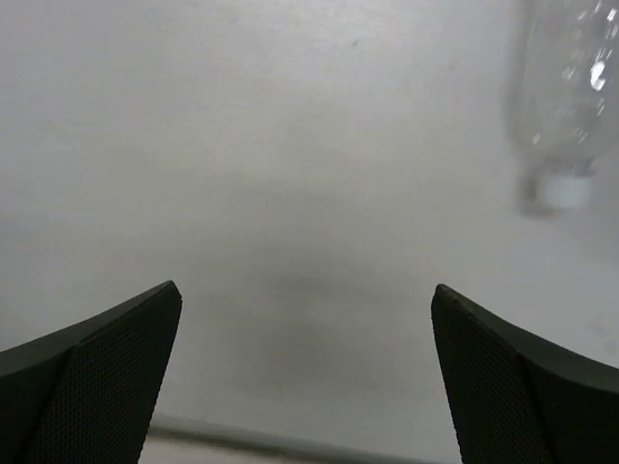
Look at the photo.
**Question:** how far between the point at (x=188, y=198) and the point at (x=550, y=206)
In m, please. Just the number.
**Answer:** 0.251

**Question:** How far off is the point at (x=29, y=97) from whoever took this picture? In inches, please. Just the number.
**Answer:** 11.0

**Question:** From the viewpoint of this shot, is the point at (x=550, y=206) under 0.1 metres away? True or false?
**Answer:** False.

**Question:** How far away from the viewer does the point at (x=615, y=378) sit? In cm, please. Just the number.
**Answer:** 7.2

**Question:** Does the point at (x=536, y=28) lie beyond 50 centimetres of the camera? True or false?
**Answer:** False.

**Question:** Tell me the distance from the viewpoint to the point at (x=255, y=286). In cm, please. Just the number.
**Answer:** 31.1

